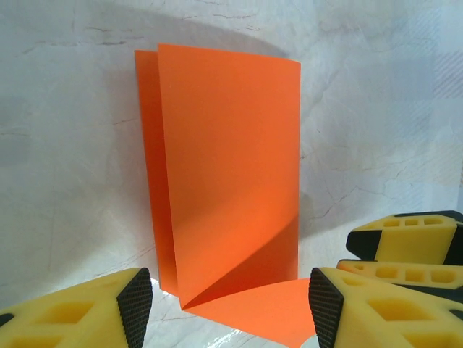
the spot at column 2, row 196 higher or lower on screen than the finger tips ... higher
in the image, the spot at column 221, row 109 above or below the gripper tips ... above
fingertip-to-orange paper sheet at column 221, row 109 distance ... 6.7 cm
